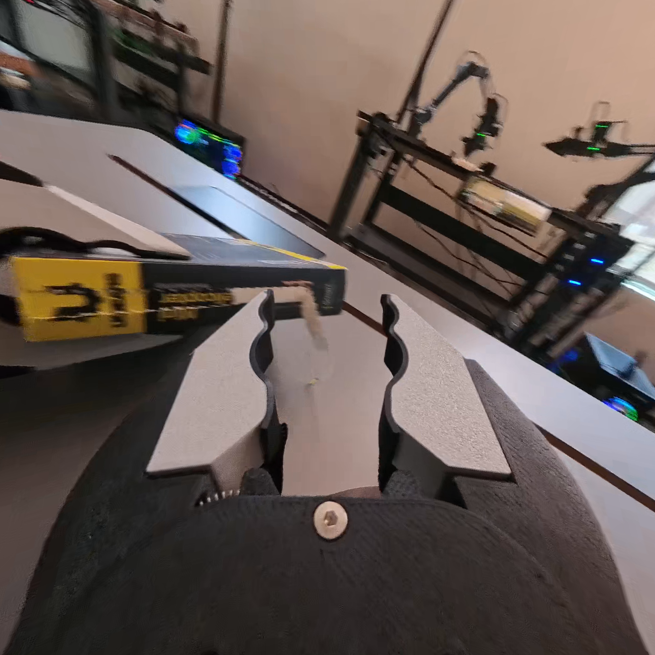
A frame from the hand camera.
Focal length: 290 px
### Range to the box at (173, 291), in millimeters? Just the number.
149

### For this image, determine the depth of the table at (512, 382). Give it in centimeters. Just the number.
38.1

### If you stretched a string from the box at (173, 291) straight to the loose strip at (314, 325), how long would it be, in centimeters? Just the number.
8.1

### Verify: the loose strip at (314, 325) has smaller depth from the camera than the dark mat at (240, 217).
yes

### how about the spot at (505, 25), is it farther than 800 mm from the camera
yes

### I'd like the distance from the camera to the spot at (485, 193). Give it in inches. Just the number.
42.9

